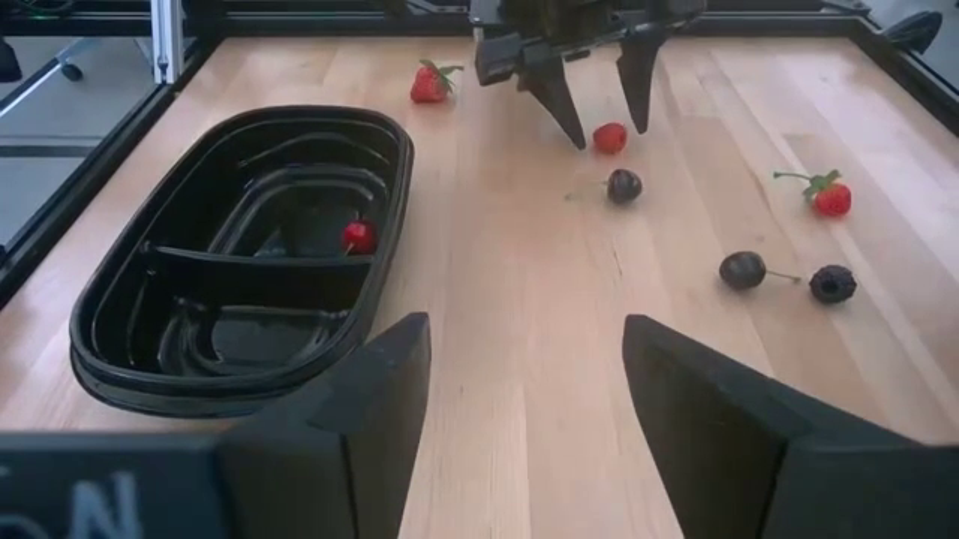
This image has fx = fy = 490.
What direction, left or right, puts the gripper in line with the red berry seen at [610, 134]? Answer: right
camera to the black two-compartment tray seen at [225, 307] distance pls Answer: roughly 29.6 cm
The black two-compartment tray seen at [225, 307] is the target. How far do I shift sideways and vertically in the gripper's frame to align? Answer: 16.7 cm left, then 7.0 cm down
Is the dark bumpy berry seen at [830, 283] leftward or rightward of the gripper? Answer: right
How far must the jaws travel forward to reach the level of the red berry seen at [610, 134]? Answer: roughly 32.2 cm
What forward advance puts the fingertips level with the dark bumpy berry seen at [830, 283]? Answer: roughly 18.0 cm
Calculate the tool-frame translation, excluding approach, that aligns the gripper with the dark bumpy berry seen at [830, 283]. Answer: 20.6 cm right, then 5.6 cm down
